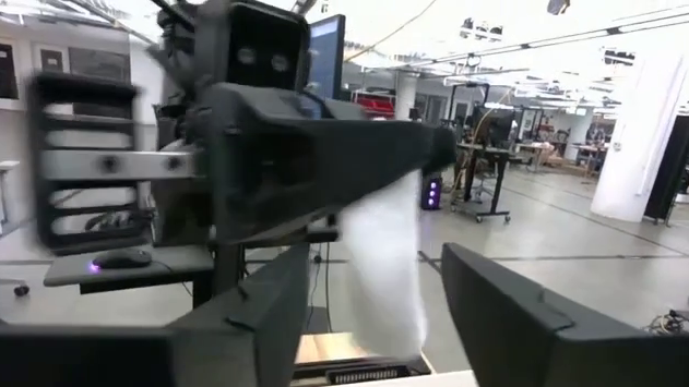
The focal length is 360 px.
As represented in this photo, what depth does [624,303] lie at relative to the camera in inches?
111.24

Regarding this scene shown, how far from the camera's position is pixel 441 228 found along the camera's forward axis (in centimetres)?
418.5

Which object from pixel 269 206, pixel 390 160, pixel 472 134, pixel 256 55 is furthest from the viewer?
pixel 472 134

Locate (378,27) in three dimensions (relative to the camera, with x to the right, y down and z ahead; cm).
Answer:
(50.8, -249.3, 531.9)

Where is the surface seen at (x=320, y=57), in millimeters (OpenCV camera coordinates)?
(-57, -323, 839)

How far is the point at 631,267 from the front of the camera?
3575 millimetres

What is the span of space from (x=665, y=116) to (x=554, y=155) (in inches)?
64.23

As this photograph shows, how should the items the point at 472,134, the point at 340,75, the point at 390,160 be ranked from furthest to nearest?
the point at 472,134, the point at 340,75, the point at 390,160

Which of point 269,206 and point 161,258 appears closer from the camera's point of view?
point 269,206

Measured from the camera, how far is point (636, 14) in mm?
4631

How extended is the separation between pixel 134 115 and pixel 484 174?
5597 millimetres

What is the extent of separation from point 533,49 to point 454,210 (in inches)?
111.74

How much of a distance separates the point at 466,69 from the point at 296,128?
6215mm

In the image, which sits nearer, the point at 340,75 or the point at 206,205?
the point at 206,205

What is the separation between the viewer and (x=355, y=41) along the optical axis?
539.6 cm

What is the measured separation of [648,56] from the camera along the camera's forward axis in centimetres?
449.6

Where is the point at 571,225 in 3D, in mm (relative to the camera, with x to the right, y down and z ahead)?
(3104, 433, 4819)

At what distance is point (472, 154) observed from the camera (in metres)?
5.228

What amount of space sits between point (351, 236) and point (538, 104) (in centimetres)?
671.8

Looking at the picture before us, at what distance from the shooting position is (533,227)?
14.934 feet

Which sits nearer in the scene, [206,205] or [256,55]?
[206,205]

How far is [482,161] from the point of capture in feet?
17.104

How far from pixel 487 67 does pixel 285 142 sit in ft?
20.579
